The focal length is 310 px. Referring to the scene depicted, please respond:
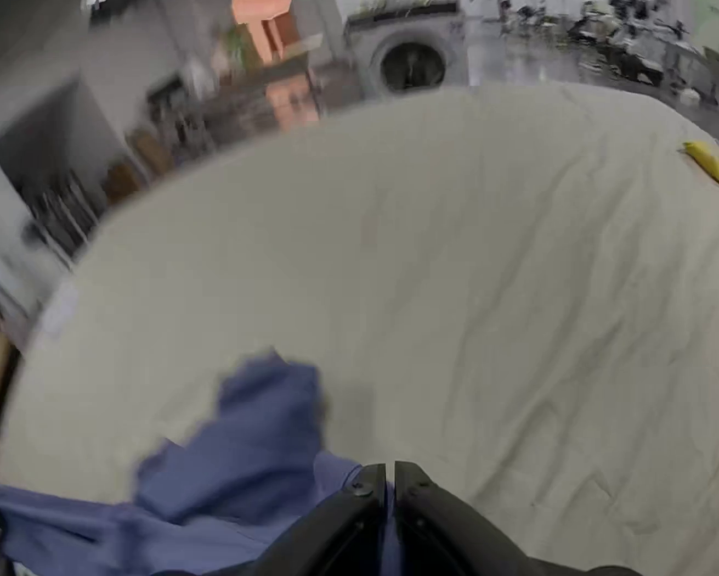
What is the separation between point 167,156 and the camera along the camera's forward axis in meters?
4.54

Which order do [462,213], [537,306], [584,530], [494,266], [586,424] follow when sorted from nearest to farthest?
1. [584,530]
2. [586,424]
3. [537,306]
4. [494,266]
5. [462,213]

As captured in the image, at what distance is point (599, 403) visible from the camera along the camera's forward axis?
163 mm

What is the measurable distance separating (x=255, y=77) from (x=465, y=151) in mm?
1456

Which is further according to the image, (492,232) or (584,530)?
(492,232)

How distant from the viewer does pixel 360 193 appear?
0.42 metres

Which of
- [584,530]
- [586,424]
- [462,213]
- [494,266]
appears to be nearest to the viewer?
[584,530]

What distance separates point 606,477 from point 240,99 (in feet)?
6.42

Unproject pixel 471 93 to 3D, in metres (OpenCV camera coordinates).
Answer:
(0.250, -0.477, 0.629)

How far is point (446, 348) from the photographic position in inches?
9.19

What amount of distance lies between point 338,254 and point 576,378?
0.869 ft

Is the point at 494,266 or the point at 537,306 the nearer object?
the point at 537,306

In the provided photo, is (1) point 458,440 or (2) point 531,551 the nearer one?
(2) point 531,551

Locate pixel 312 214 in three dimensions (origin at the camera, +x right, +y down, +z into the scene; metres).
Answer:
(-0.065, -0.101, 0.422)

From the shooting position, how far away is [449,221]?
1.074 feet

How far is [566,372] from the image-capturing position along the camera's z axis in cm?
18.7

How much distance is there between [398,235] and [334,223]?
9.5 centimetres

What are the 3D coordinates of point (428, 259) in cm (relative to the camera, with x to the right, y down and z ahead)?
(6.7, -2.8, 30.0)

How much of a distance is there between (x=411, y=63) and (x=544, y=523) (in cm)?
198.8

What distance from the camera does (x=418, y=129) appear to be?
1.725ft

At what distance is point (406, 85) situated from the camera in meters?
1.58

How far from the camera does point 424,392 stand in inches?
8.54

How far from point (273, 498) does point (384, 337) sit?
0.16 metres
